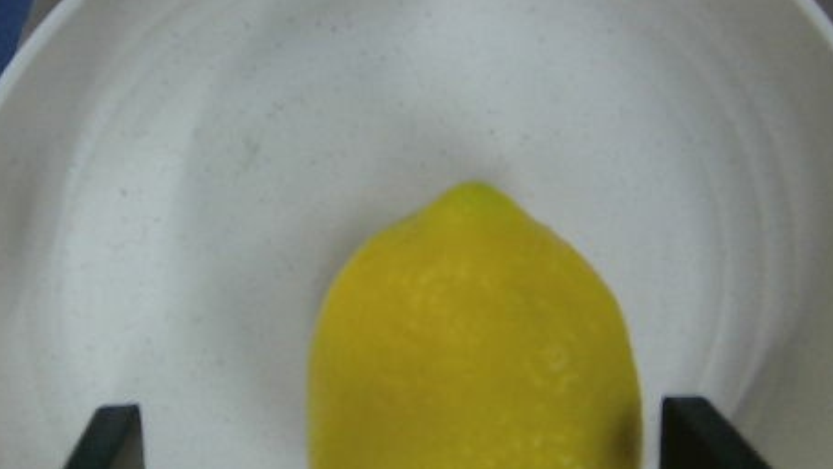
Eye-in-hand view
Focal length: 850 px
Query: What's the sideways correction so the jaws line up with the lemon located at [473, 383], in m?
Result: For the lemon located at [473, 383]: 0.011 metres right.
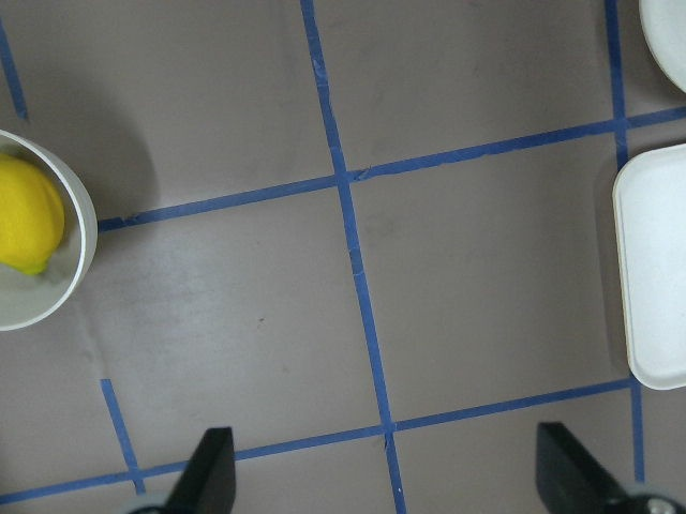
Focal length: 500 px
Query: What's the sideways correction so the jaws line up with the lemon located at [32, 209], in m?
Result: For the lemon located at [32, 209]: 0.245 metres left.
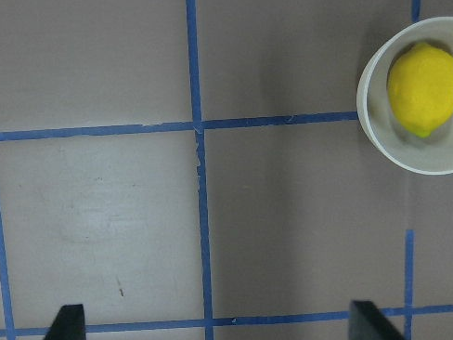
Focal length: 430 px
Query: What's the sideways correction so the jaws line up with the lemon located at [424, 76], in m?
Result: For the lemon located at [424, 76]: 0.224 metres right.
